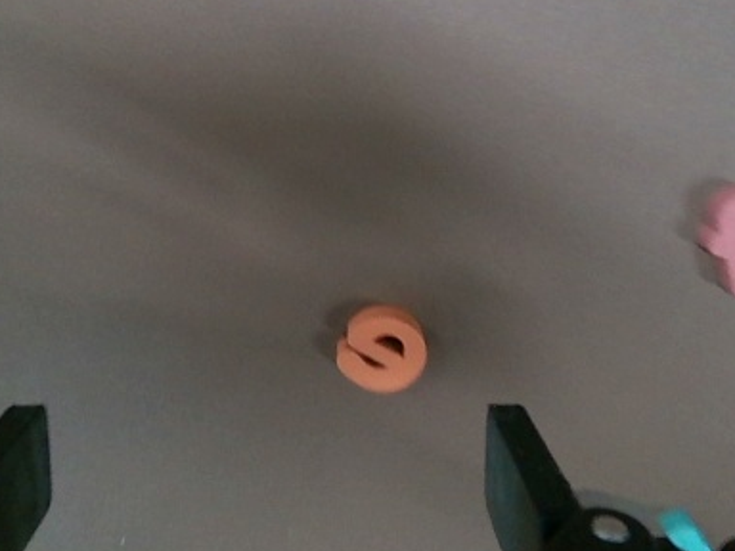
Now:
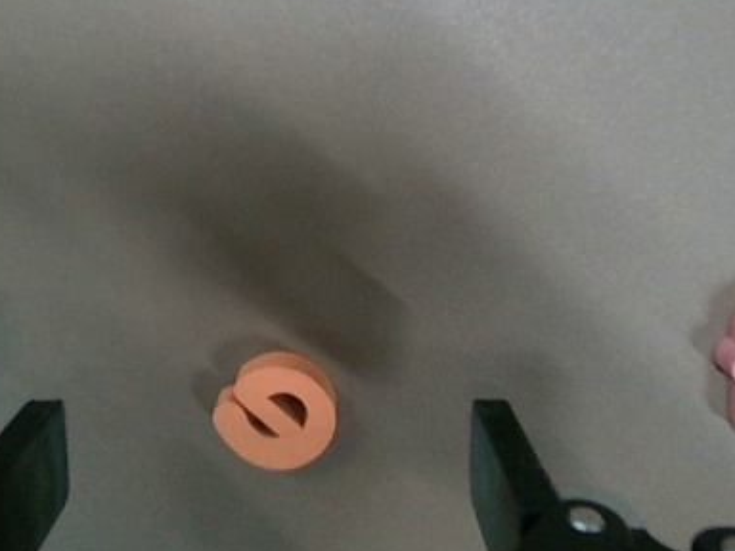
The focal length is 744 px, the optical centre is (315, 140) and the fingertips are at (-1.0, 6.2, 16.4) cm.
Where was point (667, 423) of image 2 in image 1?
[674, 297]
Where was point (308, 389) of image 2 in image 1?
[402, 329]
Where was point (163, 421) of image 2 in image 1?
[300, 372]
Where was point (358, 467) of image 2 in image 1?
[453, 378]
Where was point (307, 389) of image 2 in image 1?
[400, 329]
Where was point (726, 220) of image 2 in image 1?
[683, 137]
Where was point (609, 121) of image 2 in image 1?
[565, 62]
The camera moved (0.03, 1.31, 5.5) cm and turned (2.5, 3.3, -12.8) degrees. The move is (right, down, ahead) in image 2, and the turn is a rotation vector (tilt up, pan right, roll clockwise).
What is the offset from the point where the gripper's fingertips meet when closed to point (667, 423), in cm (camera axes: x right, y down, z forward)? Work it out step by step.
In image 1: (674, 297)
Lens distortion: small
Corrected for the turn = (674, 297) rotated by (-2.5, -3.3, 12.8) degrees = (581, 397)
Disparity in x = 581 - 667 = -86 px
Pixels from centre = 581 - 315 = 266 px
Depth = (focal length × move right - pixels from centre × move ahead) / disparity = (744 × 0.03 - 266 × 5.5) / (-86) = (22.32 - 1463) / (-86) = -1440.68 / (-86) = 16.8 cm
Right of the camera = (x - centre x) × depth / focal length = (667 - 315) × 16.8 / 744 = 7.9 cm
Down from the camera = (y - centre y) × depth / focal length = (423 - 140) × 16.8 / 744 = 6.4 cm
Offset = (right, down, depth) - fingertips = (7.9, 6.4, 16.8) - (-1.0, 6.2, 16.4) = (8.9, 0.2, 0.4) cm
Between the fingers? no
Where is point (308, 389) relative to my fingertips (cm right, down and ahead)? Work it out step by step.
In image 1: (402, 329)
Lens distortion: small, but there's too little parallax to triangulate reliably
Estimated depth ≈ 16.2 cm
Right of the camera = (x - centre x) × depth / focal length = (308 - 315) × 16.2 / 744 = -0.2 cm
Down from the camera = (y - centre y) × depth / focal length = (389 - 140) × 16.2 / 744 = 5.4 cm
Offset = (right, down, depth) - fingertips = (-0.2, 5.4, 16.2) - (-1.0, 6.2, 16.4) = (0.8, -0.8, -0.2) cm
Between the fingers? yes
